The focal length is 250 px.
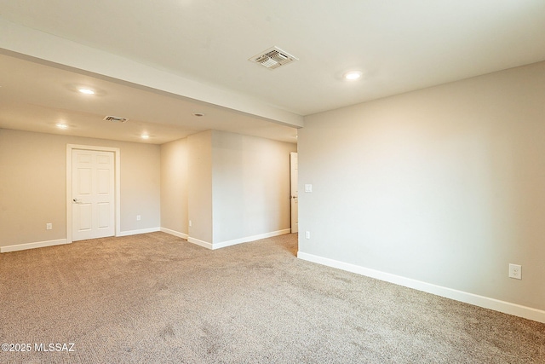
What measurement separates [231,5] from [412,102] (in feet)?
7.89

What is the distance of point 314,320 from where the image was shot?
233 cm

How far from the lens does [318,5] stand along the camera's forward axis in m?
1.60

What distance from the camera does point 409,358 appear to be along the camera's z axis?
1.83 metres

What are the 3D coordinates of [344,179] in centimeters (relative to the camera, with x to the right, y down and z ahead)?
(104, -4, 366)

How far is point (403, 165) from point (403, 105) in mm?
734

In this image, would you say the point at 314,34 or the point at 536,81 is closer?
the point at 314,34

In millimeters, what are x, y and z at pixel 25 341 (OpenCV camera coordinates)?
(-1983, 1281, 2049)

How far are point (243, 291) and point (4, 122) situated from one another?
4982mm

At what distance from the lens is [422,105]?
9.69 ft

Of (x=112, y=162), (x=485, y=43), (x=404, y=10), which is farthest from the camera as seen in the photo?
(x=112, y=162)

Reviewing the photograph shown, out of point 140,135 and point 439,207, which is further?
point 140,135

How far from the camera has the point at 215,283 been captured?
3227 millimetres

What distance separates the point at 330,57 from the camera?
2236mm

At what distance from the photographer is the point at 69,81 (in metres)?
2.59

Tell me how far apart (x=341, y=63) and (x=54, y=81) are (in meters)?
2.86

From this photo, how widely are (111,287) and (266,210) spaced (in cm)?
344

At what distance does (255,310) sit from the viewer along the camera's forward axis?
253 cm

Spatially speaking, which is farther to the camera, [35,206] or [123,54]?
[35,206]

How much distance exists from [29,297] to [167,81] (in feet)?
9.32

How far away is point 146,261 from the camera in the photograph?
4180 mm

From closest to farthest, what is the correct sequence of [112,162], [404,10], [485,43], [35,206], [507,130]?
[404,10], [485,43], [507,130], [35,206], [112,162]

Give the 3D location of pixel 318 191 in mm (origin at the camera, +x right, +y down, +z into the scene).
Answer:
(724, 146, 3973)
